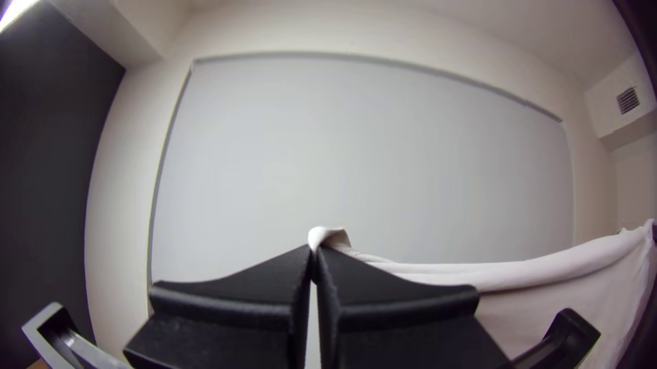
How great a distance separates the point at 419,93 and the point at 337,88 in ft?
0.996

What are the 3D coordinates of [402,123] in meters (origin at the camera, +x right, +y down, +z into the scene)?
(0.294, -0.212, 0.730)

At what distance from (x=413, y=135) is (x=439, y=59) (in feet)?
1.414

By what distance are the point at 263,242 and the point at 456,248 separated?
608 millimetres

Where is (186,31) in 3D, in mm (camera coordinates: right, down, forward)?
(-703, -867, 956)

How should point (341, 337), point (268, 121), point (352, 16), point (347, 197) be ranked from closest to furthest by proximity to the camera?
point (341, 337) → point (347, 197) → point (268, 121) → point (352, 16)

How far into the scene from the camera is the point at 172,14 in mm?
848

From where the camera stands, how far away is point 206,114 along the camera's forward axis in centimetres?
80.3

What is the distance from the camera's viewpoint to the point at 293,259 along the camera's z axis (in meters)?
0.080

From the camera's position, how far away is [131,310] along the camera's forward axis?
697 mm

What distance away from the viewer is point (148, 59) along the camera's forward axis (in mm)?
901

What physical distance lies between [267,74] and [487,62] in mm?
1015

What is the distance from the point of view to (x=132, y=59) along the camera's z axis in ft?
2.868

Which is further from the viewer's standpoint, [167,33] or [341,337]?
[167,33]

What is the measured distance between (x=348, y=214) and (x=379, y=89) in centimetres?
45.1

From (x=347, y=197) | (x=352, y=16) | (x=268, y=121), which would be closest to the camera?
(x=347, y=197)

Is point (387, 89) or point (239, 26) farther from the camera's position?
point (239, 26)

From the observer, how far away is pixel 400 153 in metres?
0.709

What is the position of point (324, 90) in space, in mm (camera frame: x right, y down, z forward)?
(39, -337, 778)

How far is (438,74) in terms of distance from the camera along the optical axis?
0.762 m

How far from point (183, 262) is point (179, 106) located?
621 millimetres

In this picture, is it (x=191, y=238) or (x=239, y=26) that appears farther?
(x=239, y=26)

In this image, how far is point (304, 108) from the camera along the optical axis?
76.8cm
